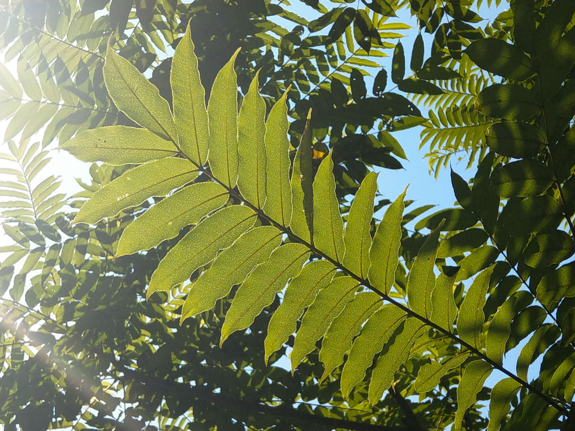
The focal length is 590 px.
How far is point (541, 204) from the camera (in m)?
0.472
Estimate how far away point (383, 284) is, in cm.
44.6
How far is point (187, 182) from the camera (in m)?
0.415
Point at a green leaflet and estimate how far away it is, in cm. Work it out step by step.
Position in the image: (189, 101)
Edges: (188, 23), (198, 165)
Size in pixels = √((198 − 188)² + (165 − 23)²) = 142 px
Physical size ≈ 9.5 cm
Depth = focal length × physical size / size in pixels = 590 × 9.5 / 142 = 39.5 cm
